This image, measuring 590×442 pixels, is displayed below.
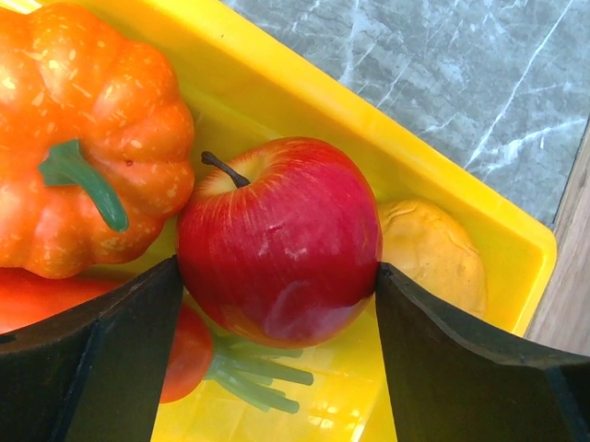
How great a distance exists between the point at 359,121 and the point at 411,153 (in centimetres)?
2.6

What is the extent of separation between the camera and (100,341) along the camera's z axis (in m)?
0.08

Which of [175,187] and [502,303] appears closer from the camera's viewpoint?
[175,187]

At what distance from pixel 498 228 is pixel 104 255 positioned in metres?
0.17

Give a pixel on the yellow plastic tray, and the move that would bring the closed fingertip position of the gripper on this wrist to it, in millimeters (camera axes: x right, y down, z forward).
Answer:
[508,230], offset (105, -14, 35)

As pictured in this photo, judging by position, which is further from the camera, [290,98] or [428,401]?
[290,98]

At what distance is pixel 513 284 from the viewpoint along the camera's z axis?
0.699ft

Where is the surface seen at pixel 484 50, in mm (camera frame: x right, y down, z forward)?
(115, -104, 241)

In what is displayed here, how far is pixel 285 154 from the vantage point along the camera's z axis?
131 millimetres

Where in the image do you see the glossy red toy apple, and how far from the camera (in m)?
[282, 221], 0.117 m

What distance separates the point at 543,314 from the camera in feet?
1.00

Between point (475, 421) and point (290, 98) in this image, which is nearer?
point (475, 421)

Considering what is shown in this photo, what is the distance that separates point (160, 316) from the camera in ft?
0.40

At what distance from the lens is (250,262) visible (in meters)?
0.12

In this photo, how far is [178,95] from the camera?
4.94 inches

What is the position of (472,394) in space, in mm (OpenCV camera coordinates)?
(29, 29, 66)

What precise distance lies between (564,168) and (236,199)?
0.940ft

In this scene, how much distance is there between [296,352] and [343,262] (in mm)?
111

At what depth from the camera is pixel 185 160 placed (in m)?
0.13
